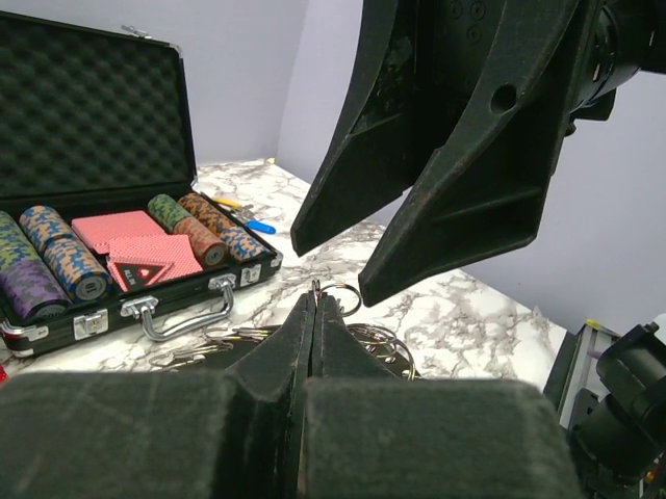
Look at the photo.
Which one is closer to the lens, the point at 203,284 or the point at 306,307, in this image?
The point at 306,307
In this picture, how far from the camera is the point at 579,194 (centimetres)?
63.9 cm
What margin of depth does the point at 605,52 have over the point at 510,115 (centimetres)?
4.0 cm
So is the point at 216,304 further from the camera than 100 cm, would you say?
No
Does the point at 49,53 lie beyond 66 cm of the camera?
No
How far off is the point at 203,284 from the point at 510,115 (centimetres)?
38.6 cm
